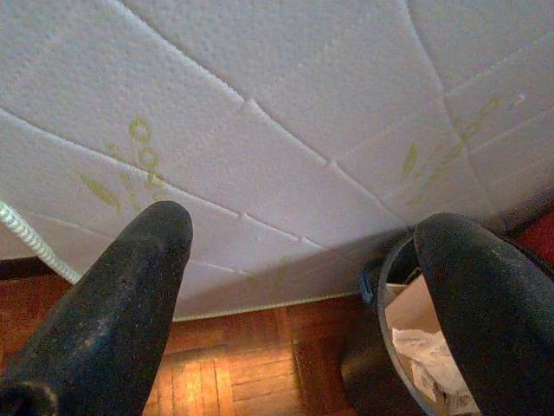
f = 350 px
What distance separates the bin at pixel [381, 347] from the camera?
35.1 cm
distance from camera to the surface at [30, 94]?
18.4 cm
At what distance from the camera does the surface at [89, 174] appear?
24.4 cm
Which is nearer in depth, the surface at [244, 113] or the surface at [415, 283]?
The surface at [244, 113]
